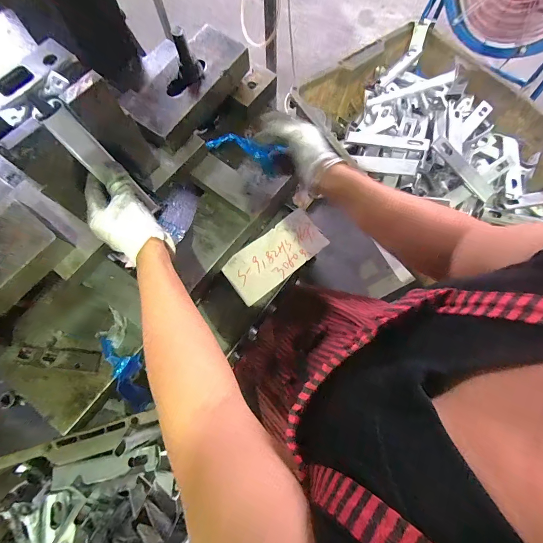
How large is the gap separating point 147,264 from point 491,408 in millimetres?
321

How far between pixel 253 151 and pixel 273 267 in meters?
0.212

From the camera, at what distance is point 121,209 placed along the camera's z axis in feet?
1.145

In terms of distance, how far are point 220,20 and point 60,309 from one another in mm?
2089

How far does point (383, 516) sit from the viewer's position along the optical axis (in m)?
0.136

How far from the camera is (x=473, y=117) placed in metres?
0.643

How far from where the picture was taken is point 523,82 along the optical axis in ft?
4.345

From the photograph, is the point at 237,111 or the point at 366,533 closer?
the point at 366,533

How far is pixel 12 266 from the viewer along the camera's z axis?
37.3cm

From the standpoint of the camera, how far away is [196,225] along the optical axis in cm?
49.4

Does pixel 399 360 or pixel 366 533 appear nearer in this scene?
pixel 366 533

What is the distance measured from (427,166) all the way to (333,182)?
1.011 feet

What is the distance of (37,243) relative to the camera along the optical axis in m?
0.381

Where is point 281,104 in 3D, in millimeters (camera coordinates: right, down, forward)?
(53, -915, 1635)

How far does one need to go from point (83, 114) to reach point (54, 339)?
317 millimetres

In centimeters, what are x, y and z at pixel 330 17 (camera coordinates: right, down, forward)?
(33.5, -143.5, 168.5)

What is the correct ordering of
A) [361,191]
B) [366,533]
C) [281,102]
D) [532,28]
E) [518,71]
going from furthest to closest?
1. [281,102]
2. [518,71]
3. [532,28]
4. [361,191]
5. [366,533]

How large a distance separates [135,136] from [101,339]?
0.287 meters

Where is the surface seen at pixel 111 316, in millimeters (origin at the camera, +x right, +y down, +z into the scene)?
(-240, 67, 449)

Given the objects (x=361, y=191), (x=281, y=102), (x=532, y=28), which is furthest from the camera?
(x=281, y=102)

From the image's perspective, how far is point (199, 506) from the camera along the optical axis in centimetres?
19.8

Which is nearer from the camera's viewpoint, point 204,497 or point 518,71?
point 204,497

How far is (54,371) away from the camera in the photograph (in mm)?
419
